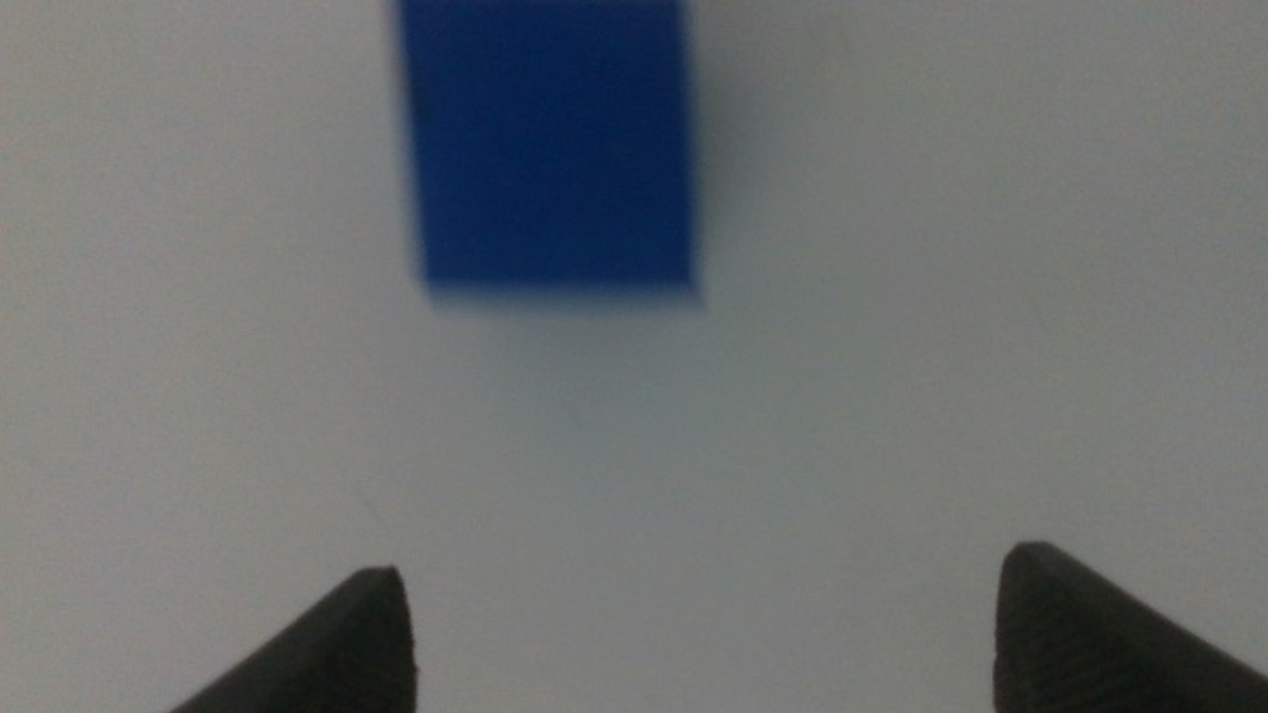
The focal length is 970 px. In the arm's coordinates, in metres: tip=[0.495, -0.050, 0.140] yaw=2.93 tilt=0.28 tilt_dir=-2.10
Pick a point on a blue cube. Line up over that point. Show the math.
Blue cube: pixel (551, 146)
Going straight down, the gripper lands at: (662, 476)
Error right in the image ≈ -0.020 m
Error up in the image ≈ 0.067 m
Image right, in the arm's axes = (cos(yaw), sin(yaw)) = (cos(2.93), sin(2.93)) = (-0.978, 0.210)
Image up, in the arm's axes = (-sin(yaw), cos(yaw)) = (-0.210, -0.978)
Move = error right * image right + error up * image up = -0.020 * (-0.978, 0.210) + 0.067 * (-0.210, -0.978) = (0.005, -0.070) m
Goal = tip + move = (0.495, -0.050) + (0.005, -0.070) = (0.500, -0.120) m
Distance to move = sqrt(0.005^2 + (-0.070)^2) = 0.070 m
Already lined up (within 0.02 m)? 0.070 >= 0.02, so no
